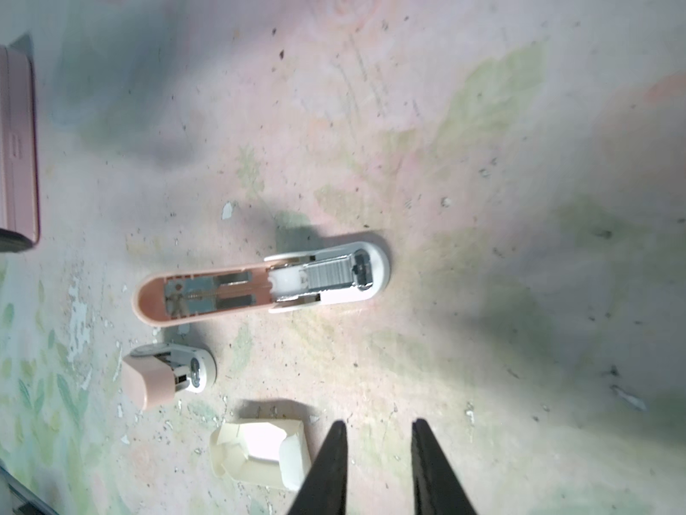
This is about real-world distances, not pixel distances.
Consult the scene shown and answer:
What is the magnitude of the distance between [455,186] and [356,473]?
15.1cm

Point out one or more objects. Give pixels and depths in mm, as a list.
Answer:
- tray (259, 449): 194 mm
- staples (328, 273): 151 mm

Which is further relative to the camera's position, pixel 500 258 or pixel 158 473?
pixel 158 473

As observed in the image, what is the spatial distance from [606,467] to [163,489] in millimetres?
319

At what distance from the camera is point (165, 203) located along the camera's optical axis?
0.806 ft

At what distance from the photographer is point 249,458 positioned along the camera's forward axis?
198 millimetres

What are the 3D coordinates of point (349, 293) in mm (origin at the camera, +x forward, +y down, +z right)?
(148, 18, 5)

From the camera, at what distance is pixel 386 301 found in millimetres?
146

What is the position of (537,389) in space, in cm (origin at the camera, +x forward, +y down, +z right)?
(11.0, 5.1, 8.1)

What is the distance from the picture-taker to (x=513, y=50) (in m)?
0.115

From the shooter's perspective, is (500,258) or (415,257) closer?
(500,258)

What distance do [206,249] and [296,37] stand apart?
0.141 meters

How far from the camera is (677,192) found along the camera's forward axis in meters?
0.088

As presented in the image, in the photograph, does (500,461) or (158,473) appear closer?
(500,461)

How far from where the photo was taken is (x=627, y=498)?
0.307 feet

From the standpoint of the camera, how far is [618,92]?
0.097 m

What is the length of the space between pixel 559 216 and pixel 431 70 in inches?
3.31

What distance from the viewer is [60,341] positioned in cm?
35.6
